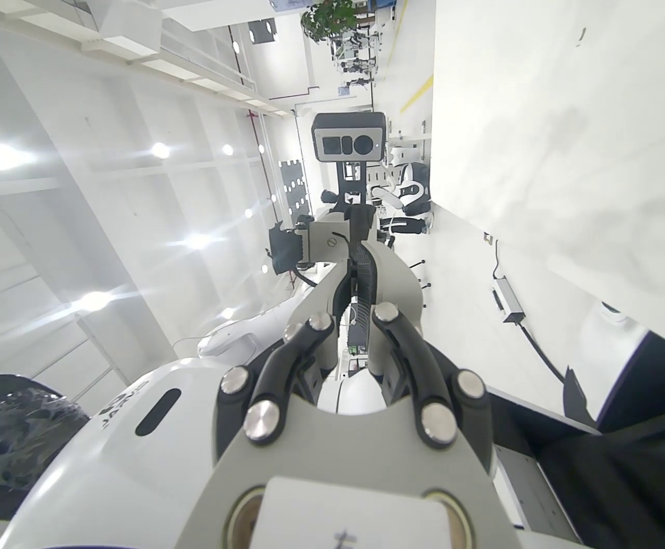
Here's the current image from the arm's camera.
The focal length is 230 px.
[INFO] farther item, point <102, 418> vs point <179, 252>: point <179, 252>
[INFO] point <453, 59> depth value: 0.457 meters
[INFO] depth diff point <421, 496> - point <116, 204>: -3.933 meters
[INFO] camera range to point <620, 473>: 0.398 meters
